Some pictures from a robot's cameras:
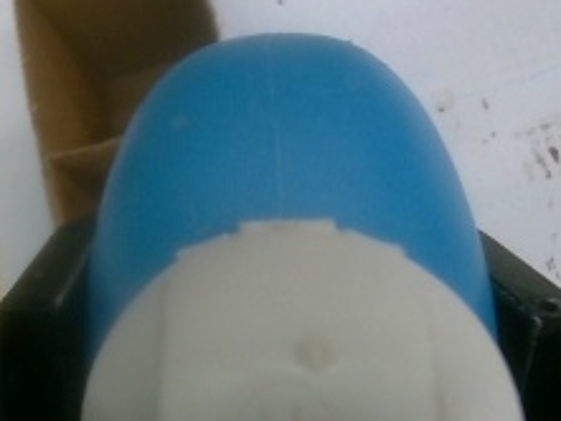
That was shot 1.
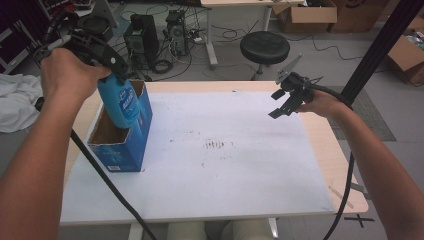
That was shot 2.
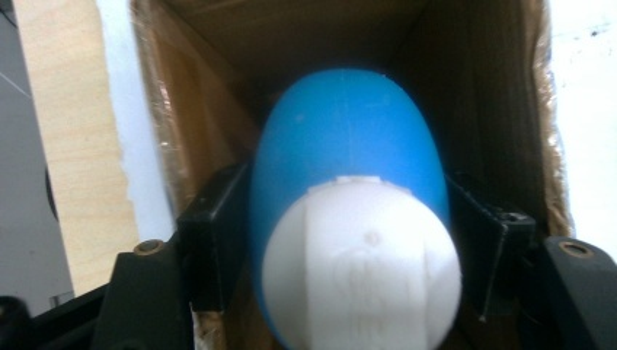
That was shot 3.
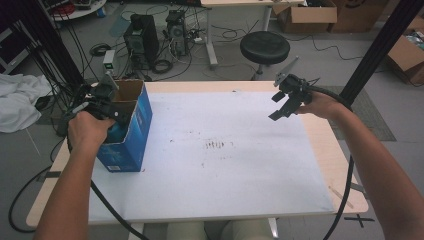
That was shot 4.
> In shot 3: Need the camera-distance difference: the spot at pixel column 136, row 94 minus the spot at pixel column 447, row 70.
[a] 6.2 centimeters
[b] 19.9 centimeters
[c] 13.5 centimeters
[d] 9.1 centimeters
[c]
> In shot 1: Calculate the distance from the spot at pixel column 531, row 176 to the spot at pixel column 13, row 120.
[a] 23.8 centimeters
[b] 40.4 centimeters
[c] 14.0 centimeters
[b]
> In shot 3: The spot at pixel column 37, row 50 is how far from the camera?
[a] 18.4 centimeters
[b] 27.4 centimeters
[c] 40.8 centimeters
[b]
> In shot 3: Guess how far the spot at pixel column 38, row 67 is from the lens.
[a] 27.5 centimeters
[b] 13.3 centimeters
[a]
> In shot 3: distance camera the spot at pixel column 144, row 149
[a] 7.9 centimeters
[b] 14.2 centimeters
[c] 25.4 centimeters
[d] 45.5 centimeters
[c]
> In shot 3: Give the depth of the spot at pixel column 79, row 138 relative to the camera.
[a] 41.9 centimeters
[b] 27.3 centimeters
[b]
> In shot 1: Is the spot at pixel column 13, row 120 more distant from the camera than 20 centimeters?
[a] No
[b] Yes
[b]
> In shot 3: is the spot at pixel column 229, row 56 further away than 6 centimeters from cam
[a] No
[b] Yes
[b]
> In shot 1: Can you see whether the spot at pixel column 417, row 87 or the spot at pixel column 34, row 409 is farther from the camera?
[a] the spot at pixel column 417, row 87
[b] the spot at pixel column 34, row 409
[a]
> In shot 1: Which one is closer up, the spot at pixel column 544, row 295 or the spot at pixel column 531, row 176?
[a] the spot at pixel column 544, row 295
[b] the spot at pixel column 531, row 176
[a]
